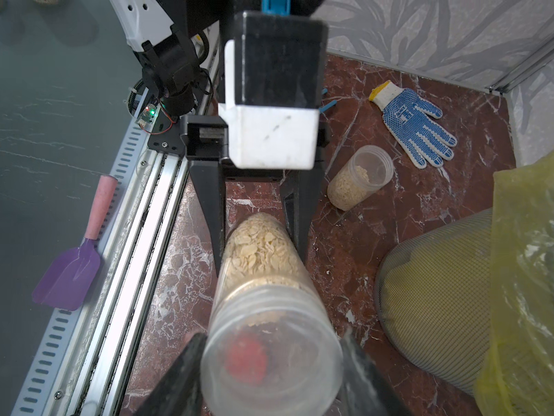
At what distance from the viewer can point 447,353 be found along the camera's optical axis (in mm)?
277

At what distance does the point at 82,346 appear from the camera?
0.346 meters

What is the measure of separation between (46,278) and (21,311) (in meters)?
0.066

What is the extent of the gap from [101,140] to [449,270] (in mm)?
588

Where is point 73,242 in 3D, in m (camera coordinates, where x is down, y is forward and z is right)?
(0.054, 0.381, -0.344)

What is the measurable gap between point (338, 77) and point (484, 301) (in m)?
0.499

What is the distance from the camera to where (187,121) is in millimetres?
148

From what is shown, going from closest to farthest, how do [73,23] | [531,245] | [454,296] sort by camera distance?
[531,245] → [454,296] → [73,23]

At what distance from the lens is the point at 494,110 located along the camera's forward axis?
595 millimetres

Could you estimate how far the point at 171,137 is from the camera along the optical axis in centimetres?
44.8

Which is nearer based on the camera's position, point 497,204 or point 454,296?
point 497,204

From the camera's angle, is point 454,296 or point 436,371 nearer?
point 454,296

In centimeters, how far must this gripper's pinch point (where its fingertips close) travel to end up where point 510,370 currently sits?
23.2

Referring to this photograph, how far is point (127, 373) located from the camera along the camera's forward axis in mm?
348

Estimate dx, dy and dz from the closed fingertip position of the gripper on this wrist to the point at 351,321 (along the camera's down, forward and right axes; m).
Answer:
(0.133, 0.316, 0.132)

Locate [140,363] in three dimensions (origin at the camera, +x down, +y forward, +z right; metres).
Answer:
(0.224, 0.352, -0.212)

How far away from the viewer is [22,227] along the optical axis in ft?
1.233

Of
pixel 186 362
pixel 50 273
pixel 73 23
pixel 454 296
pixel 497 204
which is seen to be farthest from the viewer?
pixel 73 23

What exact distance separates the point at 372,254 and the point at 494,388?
24.8 centimetres

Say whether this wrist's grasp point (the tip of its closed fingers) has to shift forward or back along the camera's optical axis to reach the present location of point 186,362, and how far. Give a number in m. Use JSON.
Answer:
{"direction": "back", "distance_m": 0.021}

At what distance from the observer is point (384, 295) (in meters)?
0.398

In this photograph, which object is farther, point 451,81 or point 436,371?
point 451,81

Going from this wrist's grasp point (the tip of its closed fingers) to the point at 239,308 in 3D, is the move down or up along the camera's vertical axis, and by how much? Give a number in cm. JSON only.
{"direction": "up", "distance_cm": 1.7}

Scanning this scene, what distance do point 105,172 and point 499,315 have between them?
1.851 feet

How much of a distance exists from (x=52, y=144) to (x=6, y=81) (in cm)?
17.0

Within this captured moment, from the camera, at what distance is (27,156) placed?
0.409 metres

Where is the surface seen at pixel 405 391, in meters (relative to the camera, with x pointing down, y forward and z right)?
(0.282, 0.392, 0.212)
